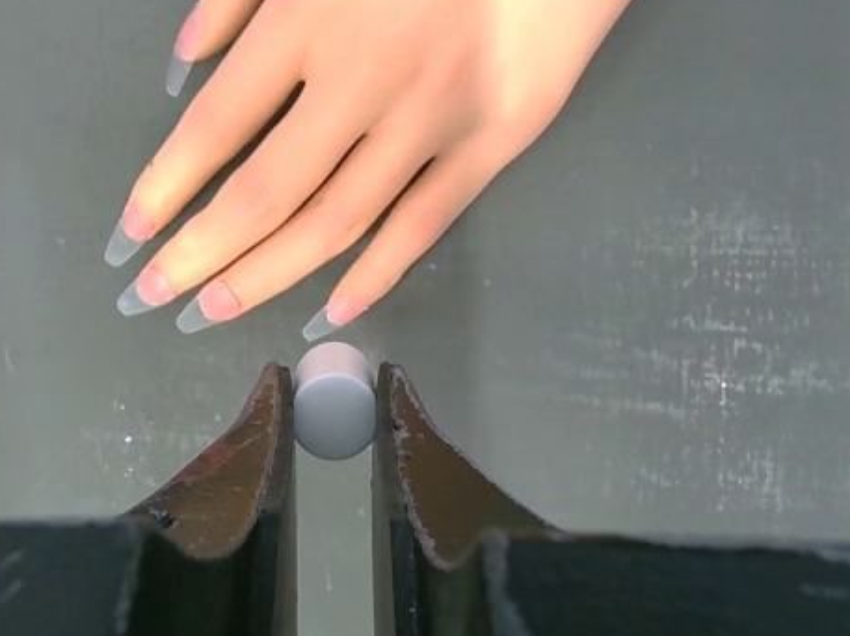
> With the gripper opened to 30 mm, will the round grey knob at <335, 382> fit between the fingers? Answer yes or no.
yes
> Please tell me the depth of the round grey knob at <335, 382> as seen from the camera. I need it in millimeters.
126 mm
